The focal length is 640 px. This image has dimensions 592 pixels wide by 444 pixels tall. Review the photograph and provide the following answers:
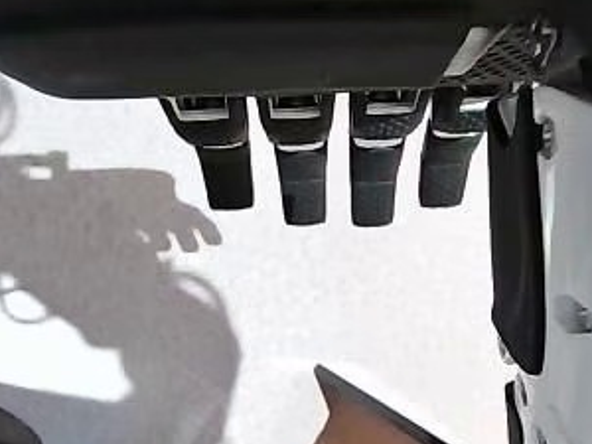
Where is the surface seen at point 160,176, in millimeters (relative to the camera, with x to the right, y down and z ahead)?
(-113, -37, 546)

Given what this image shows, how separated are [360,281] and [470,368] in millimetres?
163

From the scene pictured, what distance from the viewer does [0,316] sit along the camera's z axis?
480 millimetres

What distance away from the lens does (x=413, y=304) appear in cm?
64.0

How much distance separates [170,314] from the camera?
534 mm

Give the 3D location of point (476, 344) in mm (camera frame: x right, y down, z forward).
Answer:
(195, 133, 668)

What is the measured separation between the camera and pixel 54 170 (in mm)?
510

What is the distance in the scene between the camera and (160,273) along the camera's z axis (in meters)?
0.535

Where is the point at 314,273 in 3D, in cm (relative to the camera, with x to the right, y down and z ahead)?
(1.8, 5.0, 59.7)

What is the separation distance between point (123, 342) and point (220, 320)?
0.269 feet

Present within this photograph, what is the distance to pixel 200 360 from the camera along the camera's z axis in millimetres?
540

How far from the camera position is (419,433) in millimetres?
407

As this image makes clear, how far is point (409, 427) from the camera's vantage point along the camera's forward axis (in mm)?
420

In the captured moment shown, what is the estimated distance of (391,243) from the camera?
637 mm
